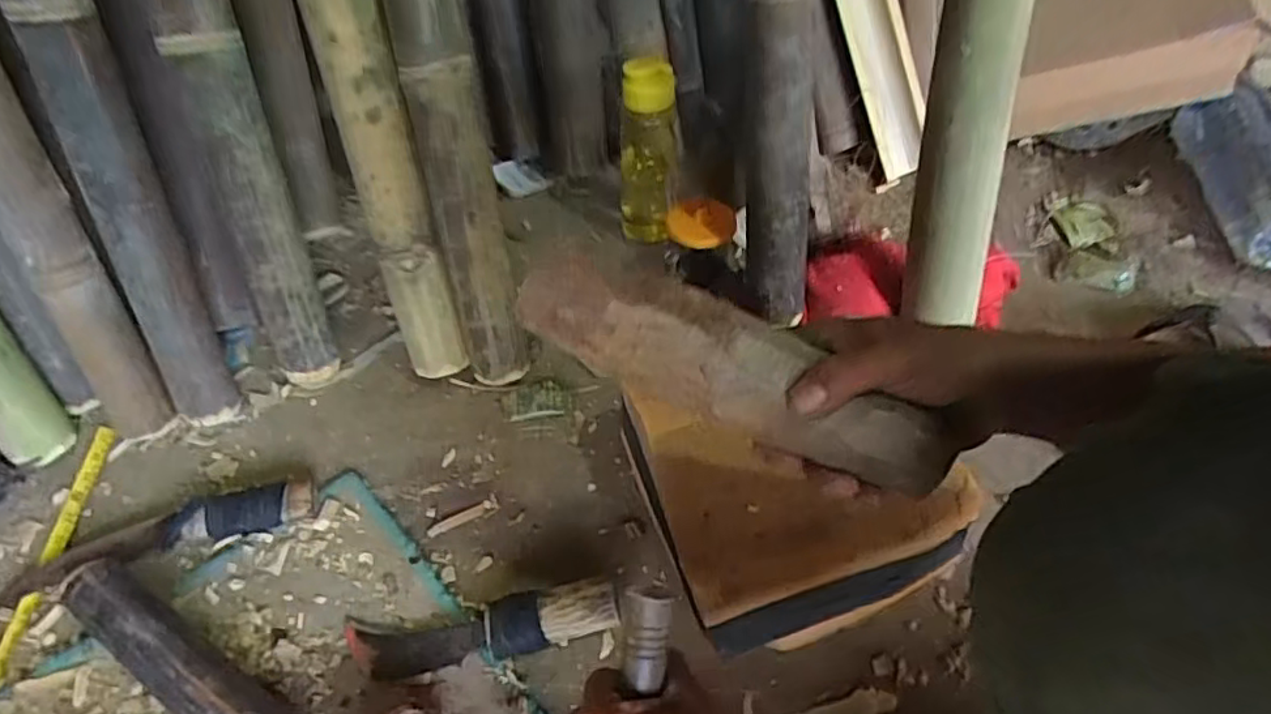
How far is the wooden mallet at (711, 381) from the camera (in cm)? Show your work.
Edge pixels: (528, 269), (945, 476)
Actual size across the line of sight ≈ 25.8 cm
Size in pixels = √((945 - 528)² + (476 - 269)²) = 466 px
Focal length ≈ 740 px
Depth = focal length · actual size / size in pixels = 740 · 25.8 / 466 = 41.0 cm
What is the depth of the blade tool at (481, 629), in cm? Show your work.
Edge pixels: (352, 653), (619, 608)
Actual size across the line of sight ≈ 23.2 cm
Size in pixels = √((619 - 352)² + (653 - 608)²) = 271 px
Depth = focal length · actual size / size in pixels = 740 · 23.2 / 271 = 63.4 cm
